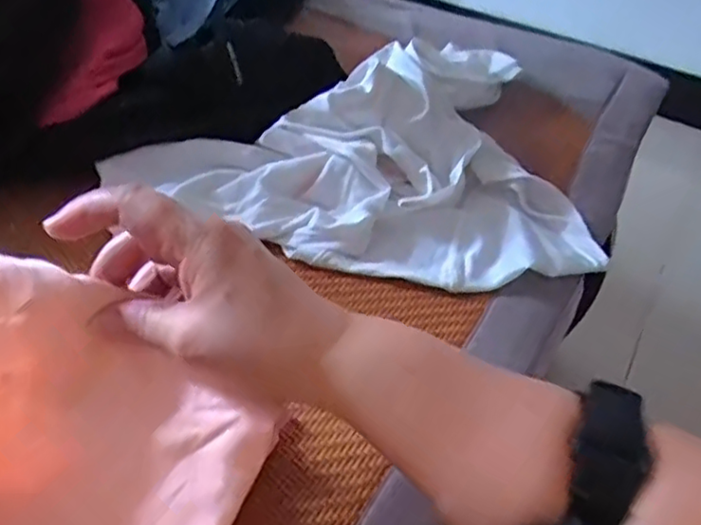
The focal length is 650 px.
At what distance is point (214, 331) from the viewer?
266 millimetres

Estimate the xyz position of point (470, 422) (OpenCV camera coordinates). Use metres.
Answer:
(0.047, 0.063, 0.259)

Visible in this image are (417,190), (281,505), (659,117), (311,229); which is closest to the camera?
(281,505)

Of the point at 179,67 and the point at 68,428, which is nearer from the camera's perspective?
the point at 68,428

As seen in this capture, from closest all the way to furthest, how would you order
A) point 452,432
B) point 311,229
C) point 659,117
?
point 452,432, point 311,229, point 659,117

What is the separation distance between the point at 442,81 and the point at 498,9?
138.5 centimetres

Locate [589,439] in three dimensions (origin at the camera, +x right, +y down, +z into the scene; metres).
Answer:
(0.091, 0.068, 0.250)

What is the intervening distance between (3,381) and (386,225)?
10.82 inches

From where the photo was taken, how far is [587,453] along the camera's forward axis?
0.25m

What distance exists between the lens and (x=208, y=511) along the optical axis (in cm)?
27.1

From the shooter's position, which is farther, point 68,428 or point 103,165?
point 103,165

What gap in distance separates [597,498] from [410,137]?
33.3 cm

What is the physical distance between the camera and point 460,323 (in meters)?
0.43

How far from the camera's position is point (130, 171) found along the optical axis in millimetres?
487

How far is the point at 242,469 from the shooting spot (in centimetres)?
27.5

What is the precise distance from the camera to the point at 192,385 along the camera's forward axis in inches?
11.78

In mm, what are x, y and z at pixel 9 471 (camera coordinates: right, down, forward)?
(-149, 92, 286)

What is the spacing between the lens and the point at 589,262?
1.595 ft

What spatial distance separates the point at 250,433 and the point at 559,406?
0.13 metres

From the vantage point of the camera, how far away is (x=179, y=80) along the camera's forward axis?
0.52 meters

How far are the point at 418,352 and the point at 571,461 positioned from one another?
0.07 m

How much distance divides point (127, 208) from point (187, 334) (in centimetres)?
5.9

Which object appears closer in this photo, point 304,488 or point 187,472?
point 187,472
